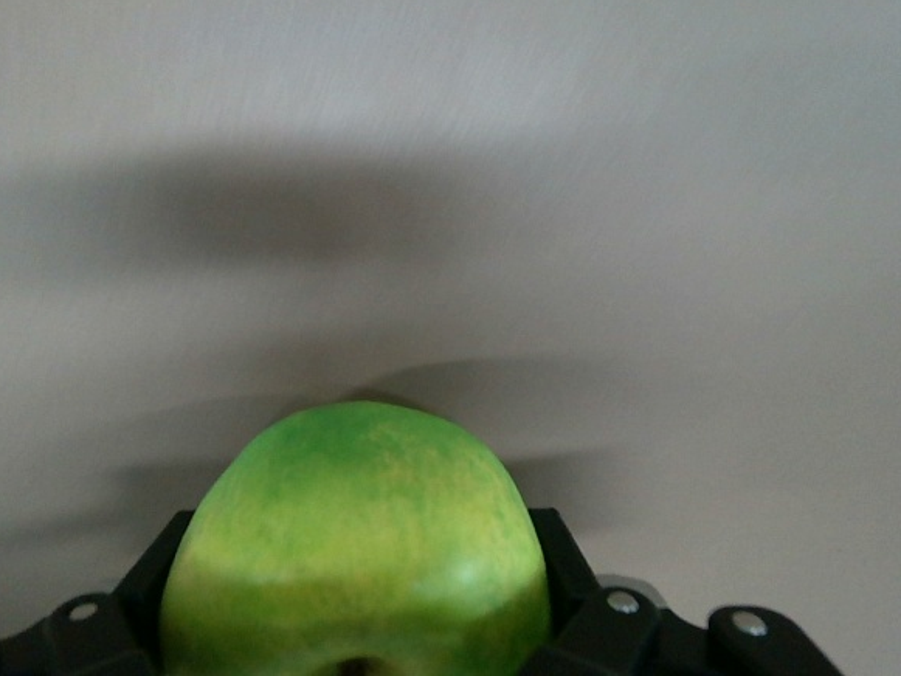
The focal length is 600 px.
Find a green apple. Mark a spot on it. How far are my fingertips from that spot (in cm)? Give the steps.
Where the fingertips would meet: at (369, 524), depth ≈ 16.4 cm
Green apple: at (365, 543), depth ≈ 10.5 cm
Ahead = object depth − fingertip depth = 10.5 − 16.4 = -5.9 cm
Right of the fingertips ≈ 0.3 cm
Down from the fingertips ≈ -1.8 cm
Straight-line distance = √(ahead² + right² + down²) = √((-5.9)² + 0.3² + (-1.8)²) = 6.2 cm
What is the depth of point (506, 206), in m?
0.15
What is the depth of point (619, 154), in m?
0.15
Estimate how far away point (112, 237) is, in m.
0.15
